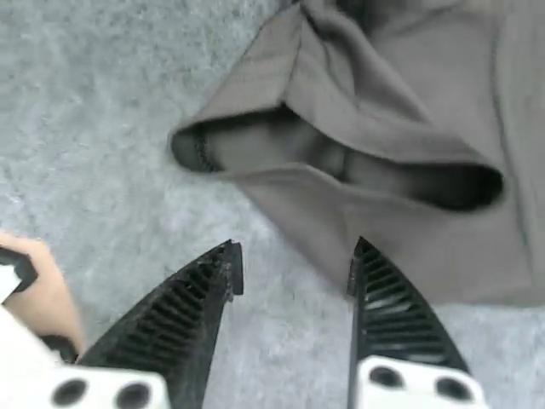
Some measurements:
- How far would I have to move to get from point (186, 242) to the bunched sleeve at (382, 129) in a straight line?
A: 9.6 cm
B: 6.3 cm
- A: 9.6 cm
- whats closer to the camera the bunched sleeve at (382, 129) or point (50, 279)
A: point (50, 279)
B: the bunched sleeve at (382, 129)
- B: the bunched sleeve at (382, 129)
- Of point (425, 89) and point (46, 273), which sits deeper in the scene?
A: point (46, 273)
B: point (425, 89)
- A: point (46, 273)
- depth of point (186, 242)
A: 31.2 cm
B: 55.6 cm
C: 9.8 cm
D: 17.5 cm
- D: 17.5 cm
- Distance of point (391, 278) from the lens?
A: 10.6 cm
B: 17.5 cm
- A: 10.6 cm
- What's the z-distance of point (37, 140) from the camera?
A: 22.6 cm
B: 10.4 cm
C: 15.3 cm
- C: 15.3 cm
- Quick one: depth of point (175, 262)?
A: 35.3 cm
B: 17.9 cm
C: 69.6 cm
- B: 17.9 cm
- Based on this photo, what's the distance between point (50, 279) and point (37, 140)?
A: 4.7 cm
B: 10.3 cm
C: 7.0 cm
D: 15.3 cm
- C: 7.0 cm
